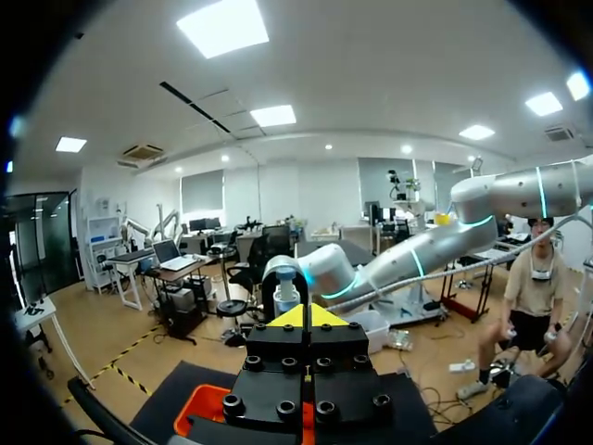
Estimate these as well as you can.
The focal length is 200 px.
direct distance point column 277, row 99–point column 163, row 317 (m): 3.12
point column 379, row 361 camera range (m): 1.24
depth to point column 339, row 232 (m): 3.54
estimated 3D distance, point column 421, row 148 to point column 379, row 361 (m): 4.20
